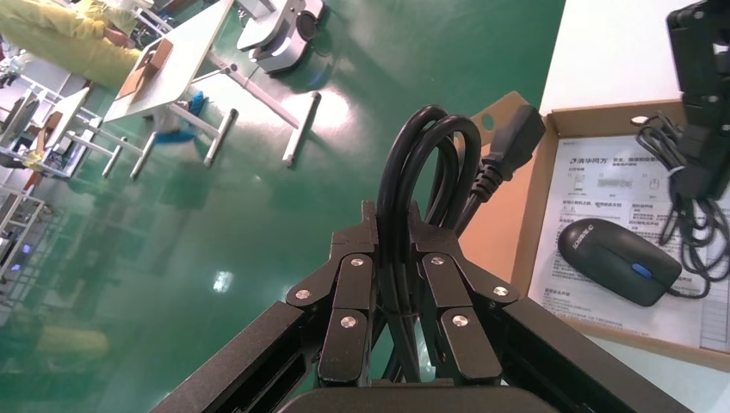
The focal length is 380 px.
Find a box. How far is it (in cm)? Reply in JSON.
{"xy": [510, 251], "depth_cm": 42.0}
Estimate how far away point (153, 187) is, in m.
2.843
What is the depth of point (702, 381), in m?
0.330
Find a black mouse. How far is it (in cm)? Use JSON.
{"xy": [612, 255], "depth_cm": 35.4}
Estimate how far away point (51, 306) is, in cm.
298.1
